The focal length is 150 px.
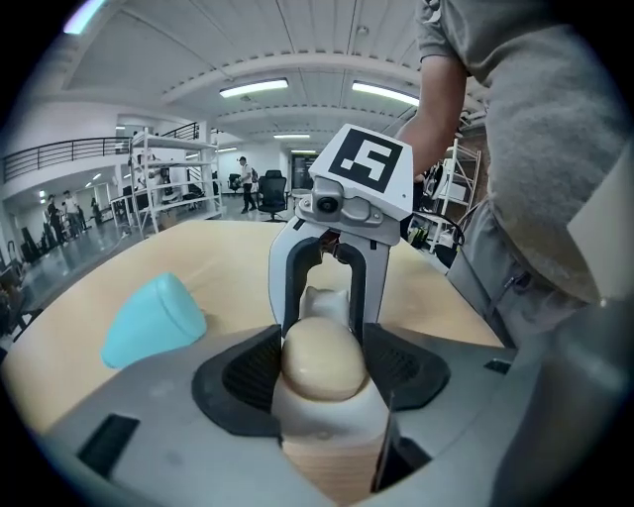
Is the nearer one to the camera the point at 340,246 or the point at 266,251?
the point at 340,246

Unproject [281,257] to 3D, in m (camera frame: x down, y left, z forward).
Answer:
(0.005, 0.035, 0.133)

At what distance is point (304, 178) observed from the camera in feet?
15.840

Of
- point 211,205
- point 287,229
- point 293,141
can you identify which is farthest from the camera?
point 293,141

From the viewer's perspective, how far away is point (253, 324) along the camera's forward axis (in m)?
0.190

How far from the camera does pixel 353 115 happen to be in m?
3.036

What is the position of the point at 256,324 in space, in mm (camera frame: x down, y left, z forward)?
(101, 91, 190)

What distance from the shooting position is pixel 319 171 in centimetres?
11.3

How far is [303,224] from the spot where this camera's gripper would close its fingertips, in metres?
0.088

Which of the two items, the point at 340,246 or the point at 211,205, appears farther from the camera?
the point at 211,205

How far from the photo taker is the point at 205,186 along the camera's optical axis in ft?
10.432

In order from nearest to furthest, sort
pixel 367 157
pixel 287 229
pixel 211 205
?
pixel 367 157, pixel 287 229, pixel 211 205

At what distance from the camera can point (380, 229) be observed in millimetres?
129

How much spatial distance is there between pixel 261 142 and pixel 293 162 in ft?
5.282

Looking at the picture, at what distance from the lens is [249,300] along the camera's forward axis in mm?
230

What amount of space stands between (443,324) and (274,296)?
0.268 metres

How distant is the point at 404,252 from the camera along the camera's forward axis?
43.9cm

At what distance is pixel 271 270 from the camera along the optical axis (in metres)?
0.132

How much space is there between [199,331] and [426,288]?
1.311 feet

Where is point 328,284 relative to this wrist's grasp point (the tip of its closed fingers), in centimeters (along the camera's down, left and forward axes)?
(1.0, -0.7, 18.2)

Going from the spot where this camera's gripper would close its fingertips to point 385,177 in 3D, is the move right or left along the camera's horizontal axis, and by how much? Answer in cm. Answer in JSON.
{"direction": "right", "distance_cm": 4.4}

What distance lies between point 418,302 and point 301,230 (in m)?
0.257

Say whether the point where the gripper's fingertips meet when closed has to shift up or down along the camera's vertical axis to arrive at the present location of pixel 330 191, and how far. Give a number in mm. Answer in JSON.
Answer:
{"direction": "up", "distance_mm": 100}

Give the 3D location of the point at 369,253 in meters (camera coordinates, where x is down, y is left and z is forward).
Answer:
(0.000, -0.042, 0.128)

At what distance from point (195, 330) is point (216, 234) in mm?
450

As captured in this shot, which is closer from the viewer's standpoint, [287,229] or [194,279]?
[287,229]

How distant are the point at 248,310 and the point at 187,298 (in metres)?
0.089
